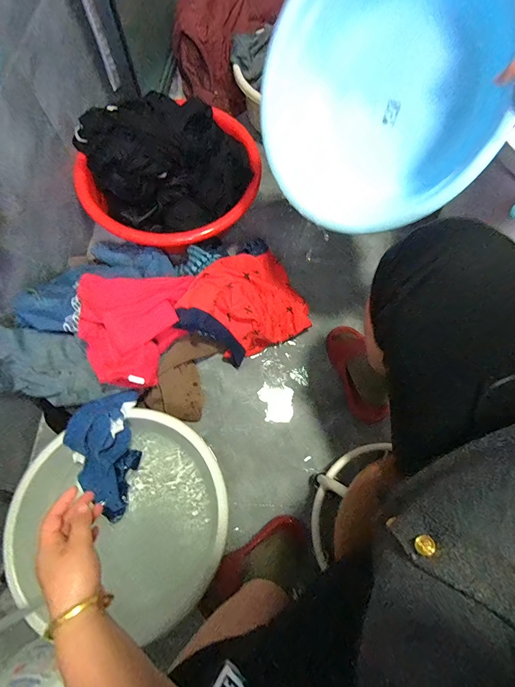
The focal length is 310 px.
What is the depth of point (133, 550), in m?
0.559
